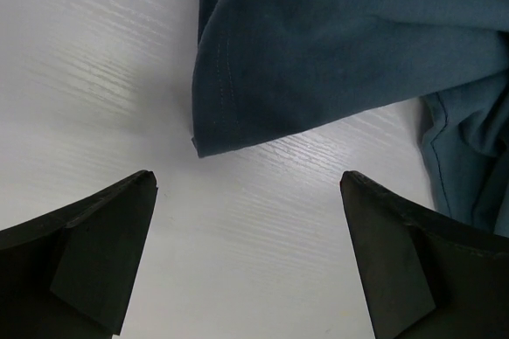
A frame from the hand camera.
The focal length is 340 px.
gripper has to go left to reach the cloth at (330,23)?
No
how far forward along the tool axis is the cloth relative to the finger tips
Something like 5.7 cm.
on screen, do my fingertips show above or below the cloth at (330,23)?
In the picture, the fingertips are below the cloth at (330,23).
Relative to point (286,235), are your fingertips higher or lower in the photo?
The fingertips are higher in the photo.
